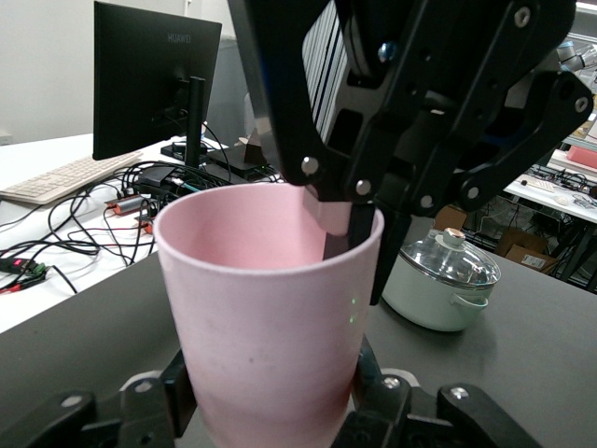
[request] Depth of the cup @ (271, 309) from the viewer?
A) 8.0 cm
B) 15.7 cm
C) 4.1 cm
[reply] A) 8.0 cm
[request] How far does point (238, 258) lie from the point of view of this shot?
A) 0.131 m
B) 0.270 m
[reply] A) 0.131 m
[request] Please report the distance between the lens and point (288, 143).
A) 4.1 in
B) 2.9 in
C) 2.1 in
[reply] A) 4.1 in
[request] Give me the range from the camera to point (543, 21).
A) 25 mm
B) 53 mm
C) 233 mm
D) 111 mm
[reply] D) 111 mm
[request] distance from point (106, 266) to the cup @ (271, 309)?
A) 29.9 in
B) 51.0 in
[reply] A) 29.9 in
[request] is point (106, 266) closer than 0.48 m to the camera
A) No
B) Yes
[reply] A) No
